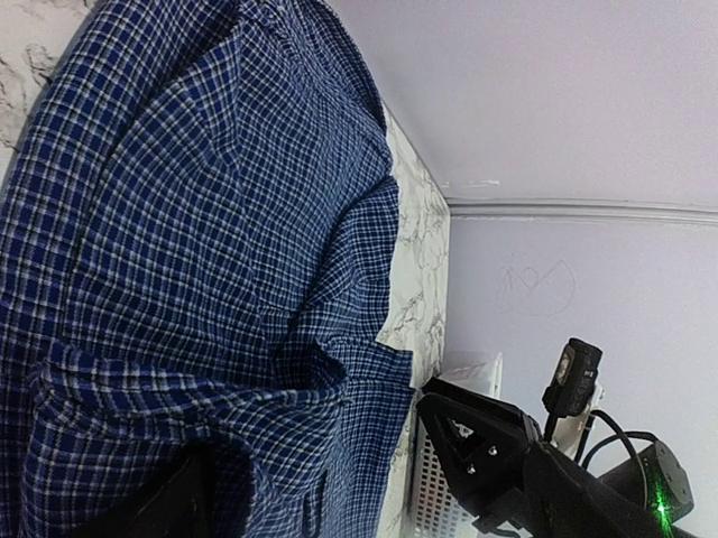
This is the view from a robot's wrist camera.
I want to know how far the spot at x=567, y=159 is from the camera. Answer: 492 mm
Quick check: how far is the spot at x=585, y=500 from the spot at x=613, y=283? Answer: 708 mm
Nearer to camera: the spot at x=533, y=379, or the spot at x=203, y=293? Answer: The spot at x=203, y=293
